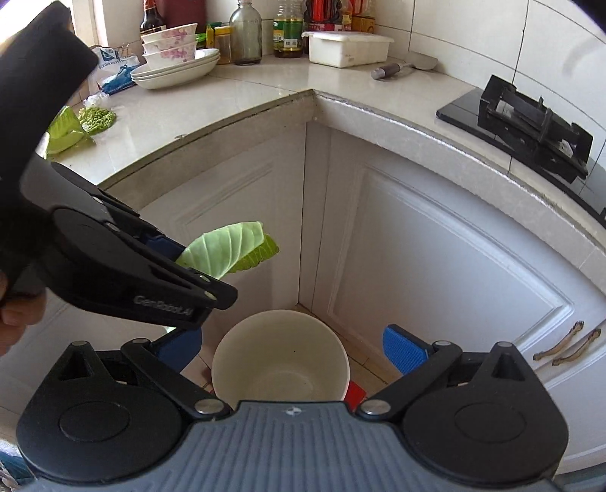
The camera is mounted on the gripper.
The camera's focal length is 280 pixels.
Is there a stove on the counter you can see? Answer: Yes, on the right.
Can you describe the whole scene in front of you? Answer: I'm looking at a kitchen corner with a light-coloured counter above pale cabinet doors. Bowls, plates, bottles and a white container sit on the counter, with a black gas stove on the right. Below, a round whitish container is near the floor, and another black gripper on the left is holding a green leaf.
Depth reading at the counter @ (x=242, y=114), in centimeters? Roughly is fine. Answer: 31
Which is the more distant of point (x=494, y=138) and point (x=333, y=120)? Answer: point (x=333, y=120)
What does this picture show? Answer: It shows a kitchen corner where a black hand-held gripper holds a green leaf near a round, off-white container.
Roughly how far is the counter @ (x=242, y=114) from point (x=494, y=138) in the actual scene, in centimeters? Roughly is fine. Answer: 34
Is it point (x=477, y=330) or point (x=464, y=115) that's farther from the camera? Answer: point (x=477, y=330)
